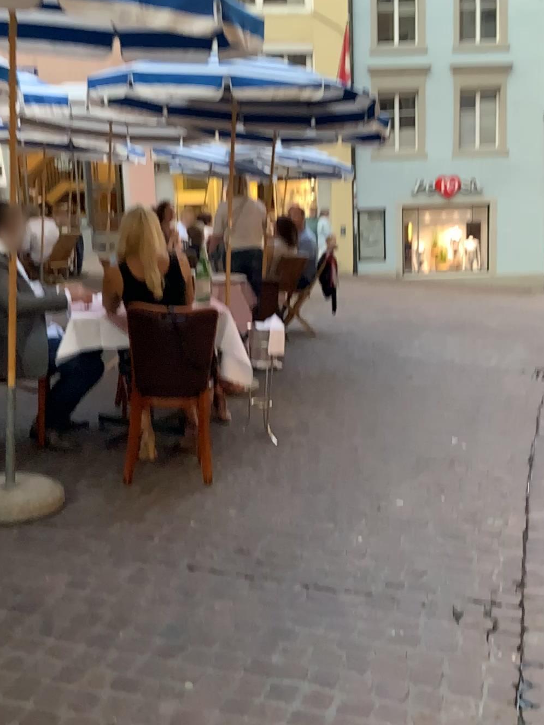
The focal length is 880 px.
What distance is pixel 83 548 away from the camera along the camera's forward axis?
3.28 metres

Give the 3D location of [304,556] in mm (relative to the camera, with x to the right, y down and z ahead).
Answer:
(122, 709, 3254)

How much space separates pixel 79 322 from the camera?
14.6ft

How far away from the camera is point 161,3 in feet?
9.26

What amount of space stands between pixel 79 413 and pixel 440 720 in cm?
283

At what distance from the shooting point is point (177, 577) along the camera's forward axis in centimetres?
307

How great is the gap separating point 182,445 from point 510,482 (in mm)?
1628

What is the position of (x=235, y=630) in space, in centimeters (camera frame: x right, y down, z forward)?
(-11, 81, 272)

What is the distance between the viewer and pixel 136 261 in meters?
4.15

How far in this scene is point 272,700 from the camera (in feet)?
7.77

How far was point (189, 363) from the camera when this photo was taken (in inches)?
162

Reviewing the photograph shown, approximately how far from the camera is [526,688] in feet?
8.00

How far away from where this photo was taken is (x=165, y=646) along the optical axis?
2627 mm

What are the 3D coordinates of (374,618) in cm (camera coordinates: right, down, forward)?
(32, 80, 281)
